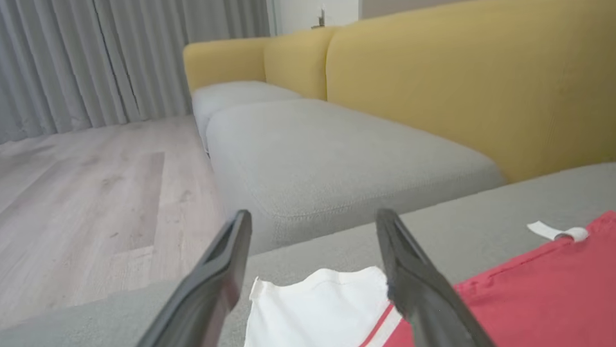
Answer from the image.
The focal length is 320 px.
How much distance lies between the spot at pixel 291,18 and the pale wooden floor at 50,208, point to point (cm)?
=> 224 cm
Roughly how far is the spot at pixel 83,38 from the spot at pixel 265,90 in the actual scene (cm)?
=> 211 cm
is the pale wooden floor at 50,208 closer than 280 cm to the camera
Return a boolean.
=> True
